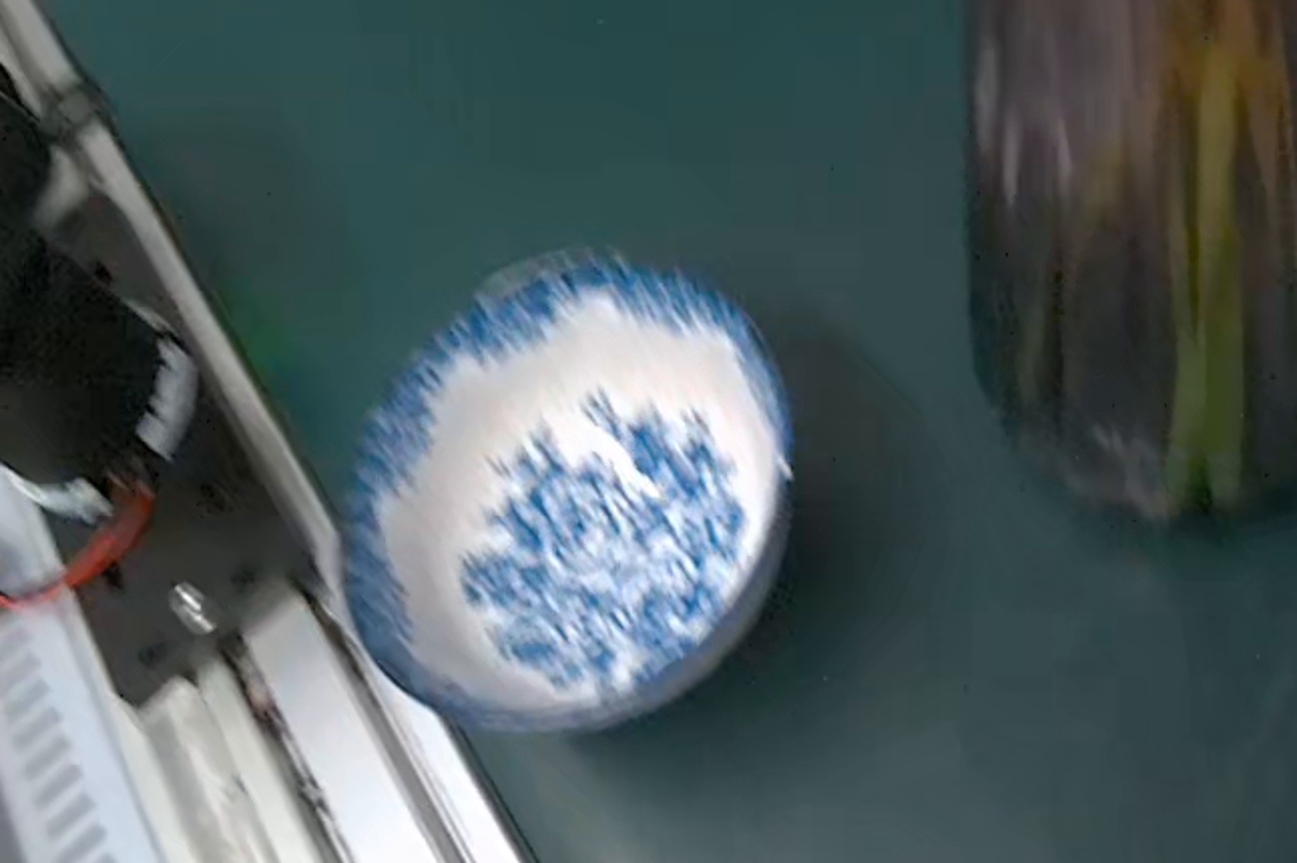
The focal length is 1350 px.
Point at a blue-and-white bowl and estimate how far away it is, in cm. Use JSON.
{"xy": [563, 490], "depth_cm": 37.3}
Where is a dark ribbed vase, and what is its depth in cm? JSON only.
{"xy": [1201, 15], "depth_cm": 24.3}
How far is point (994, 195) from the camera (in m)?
0.31
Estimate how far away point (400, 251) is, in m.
0.47
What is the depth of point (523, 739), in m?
0.38
